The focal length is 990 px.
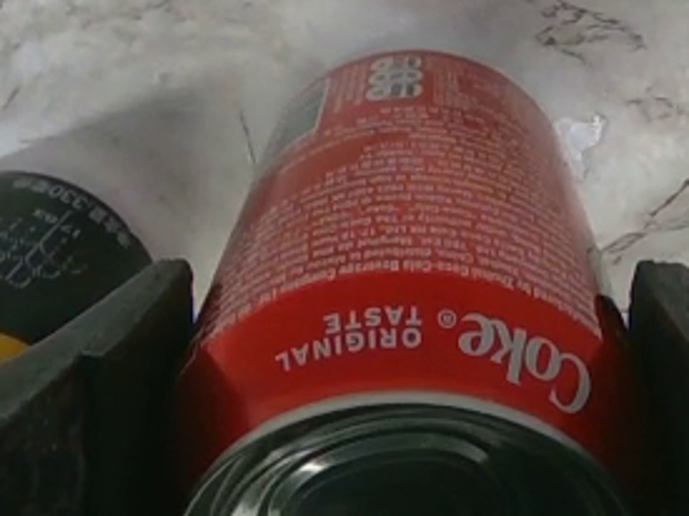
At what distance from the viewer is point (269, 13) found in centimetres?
20.2

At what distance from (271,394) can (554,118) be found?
0.120m

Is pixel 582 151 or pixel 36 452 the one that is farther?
pixel 582 151

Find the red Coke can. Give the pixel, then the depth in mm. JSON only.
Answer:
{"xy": [404, 281], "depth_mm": 114}

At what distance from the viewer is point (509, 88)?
181 mm

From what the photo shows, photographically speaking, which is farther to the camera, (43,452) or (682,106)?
(682,106)

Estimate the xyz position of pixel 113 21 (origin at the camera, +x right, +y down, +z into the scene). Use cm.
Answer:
(-4.7, -4.9, 20.6)

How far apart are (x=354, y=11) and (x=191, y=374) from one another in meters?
0.104

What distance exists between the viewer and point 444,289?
0.370ft

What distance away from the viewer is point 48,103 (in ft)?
0.706

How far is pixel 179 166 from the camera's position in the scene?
219mm

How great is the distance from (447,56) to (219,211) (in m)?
0.068

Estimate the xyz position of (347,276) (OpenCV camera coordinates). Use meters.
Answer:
(0.001, 0.002, 0.116)

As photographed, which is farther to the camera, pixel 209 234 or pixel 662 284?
pixel 209 234

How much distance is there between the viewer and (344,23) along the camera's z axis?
202 millimetres

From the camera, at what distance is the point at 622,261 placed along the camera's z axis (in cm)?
22.2

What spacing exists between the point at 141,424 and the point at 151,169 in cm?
10.8

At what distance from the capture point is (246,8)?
0.663 ft
